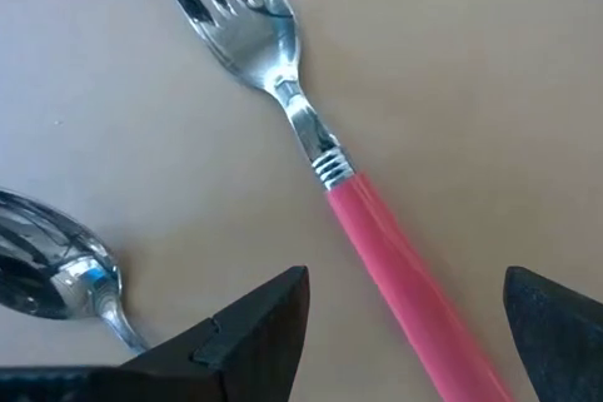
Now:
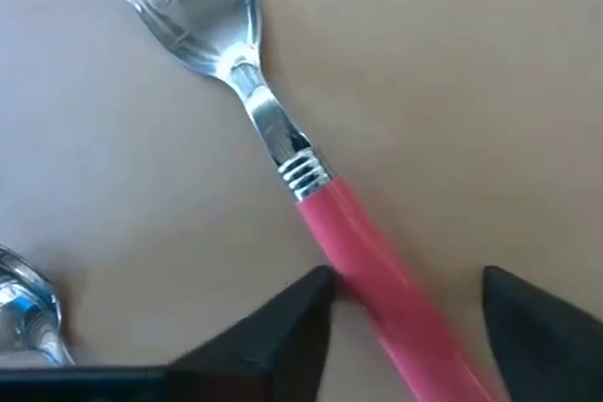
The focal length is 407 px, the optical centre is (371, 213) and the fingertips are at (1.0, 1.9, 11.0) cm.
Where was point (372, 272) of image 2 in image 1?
[387, 254]
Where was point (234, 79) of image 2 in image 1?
[277, 91]
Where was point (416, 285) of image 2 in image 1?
[427, 267]
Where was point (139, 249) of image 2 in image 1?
[191, 232]
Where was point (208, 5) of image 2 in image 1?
[256, 33]
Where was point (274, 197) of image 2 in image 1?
[306, 188]
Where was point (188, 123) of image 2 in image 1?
[237, 126]
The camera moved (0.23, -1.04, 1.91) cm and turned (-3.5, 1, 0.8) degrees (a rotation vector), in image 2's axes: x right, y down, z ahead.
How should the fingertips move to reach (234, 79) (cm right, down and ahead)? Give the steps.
Match in image 1: (277, 91)
Lens distortion: small
Without the rotation = (277, 91) rotated by (3.5, -1, -0.8) degrees = (266, 64)
Disparity in x = 266 − 234 = 32 px
Pixels from centre = 266 − 371 = -105 px
Depth = (focal length × move right − pixels from centre × move ahead) ÷ disparity = (407 × 0.23 − (-105) × 1.91) ÷ 32 = (93.61 − (-200.55)) ÷ 32 = 294.16 ÷ 32 = 9.2 cm
Right of the camera = (x − centre x) × depth ÷ focal length = (234 − 371) × 9.2 ÷ 407 = -3.1 cm
Down from the camera = (y − centre y) × depth ÷ focal length = (79 − 213) × 9.2 ÷ 407 = -3.0 cm
From the fingertips = (right, down, depth) − fingertips = (-3.1, -3.0, 9.2) − (1.0, 1.9, 11.0) = (-4.1, -4.9, -1.8) cm
Between the fingers? no
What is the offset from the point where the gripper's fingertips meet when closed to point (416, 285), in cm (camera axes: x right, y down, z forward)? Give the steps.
Match in image 1: (427, 267)
Lens distortion: small
Without the rotation = (427, 267) rotated by (3.5, -1, -0.8) degrees = (420, 241)
Disparity in y = 241 − 285 = -44 px
Pixels from centre = 241 − 213 = 28 px
Depth = (focal length × move down − pixels from centre × move ahead) ÷ disparity = (407 × (-1.04) − 28 × 1.91) ÷ (-44) = (-423.28 − 53.48) ÷ (-44) = -476.76 ÷ (-44) = 10.8 cm
Right of the camera = (x − centre x) × depth ÷ focal length = (416 − 371) × 10.8 ÷ 407 = 1.2 cm
Down from the camera = (y − centre y) × depth ÷ focal length = (285 − 213) × 10.8 ÷ 407 = 1.9 cm
From the fingertips = (right, down, depth) − fingertips = (1.2, 1.9, 10.8) − (1.0, 1.9, 11.0) = (0.2, 0.0, -0.2) cm
Between the fingers? yes
